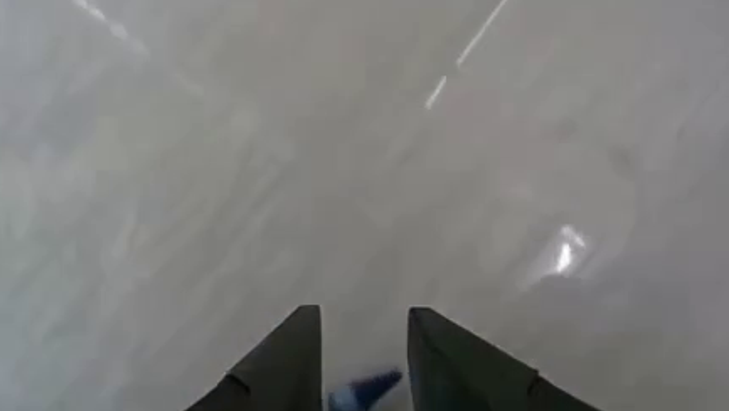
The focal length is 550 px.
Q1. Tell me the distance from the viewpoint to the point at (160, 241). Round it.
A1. 15 cm.

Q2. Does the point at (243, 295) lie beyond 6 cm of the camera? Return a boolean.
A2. True

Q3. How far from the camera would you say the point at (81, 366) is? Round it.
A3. 15 cm.

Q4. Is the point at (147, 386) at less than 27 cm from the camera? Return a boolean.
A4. True

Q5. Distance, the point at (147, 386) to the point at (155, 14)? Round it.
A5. 11 cm.

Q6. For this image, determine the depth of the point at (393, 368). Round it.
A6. 14 cm.

